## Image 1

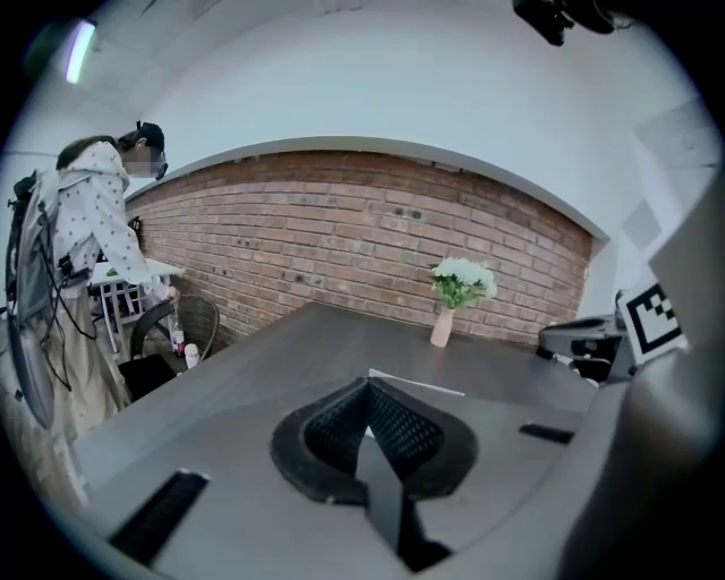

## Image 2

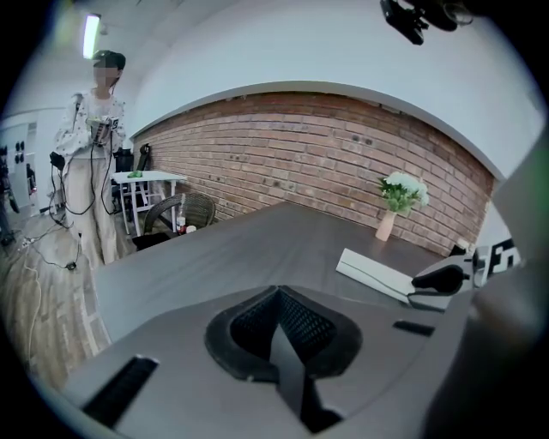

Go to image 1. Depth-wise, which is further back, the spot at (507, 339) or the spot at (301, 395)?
the spot at (507, 339)

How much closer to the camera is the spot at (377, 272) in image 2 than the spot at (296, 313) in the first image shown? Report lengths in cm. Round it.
39 centimeters

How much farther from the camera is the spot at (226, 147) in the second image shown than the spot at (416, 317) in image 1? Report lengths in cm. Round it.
17 centimeters

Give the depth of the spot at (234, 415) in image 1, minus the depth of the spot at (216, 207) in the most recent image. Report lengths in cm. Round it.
-88 centimeters

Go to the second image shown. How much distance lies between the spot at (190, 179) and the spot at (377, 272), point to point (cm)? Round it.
about 150 centimeters

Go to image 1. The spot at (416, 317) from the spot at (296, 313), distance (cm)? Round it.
about 48 centimeters

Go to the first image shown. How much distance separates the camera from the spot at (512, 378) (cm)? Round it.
about 37 centimeters

